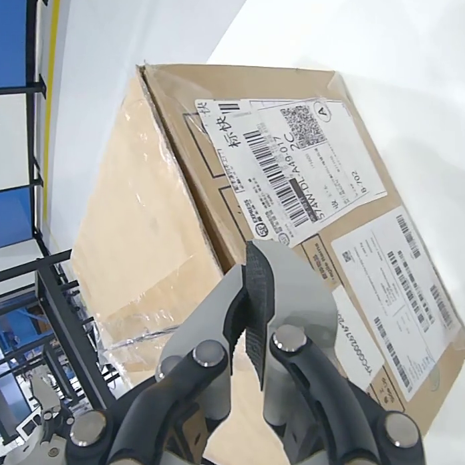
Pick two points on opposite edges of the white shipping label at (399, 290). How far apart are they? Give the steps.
Real span ≈ 10.0 cm
Endpoints: (366, 224), (435, 364)
Span in the image = √((435 − 366)² + (364 − 224)²) = 156 px
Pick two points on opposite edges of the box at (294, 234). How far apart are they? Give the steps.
Real span ≈ 25.1 cm
Endpoints: (93, 194), (429, 262)
Span in the image = √((429 − 93)² + (262 − 194)²) = 343 px
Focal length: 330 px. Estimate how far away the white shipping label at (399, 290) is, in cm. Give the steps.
Depth = focal length × real span / span in the image = 330 × 10.0 / 156 = 21.2 cm
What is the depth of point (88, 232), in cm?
29.2
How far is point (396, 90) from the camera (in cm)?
21.6
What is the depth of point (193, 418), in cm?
7.9
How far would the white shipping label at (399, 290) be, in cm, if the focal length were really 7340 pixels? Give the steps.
Depth = focal length × real span / span in the image = 7340 × 10.0 / 156 = 470.5 cm
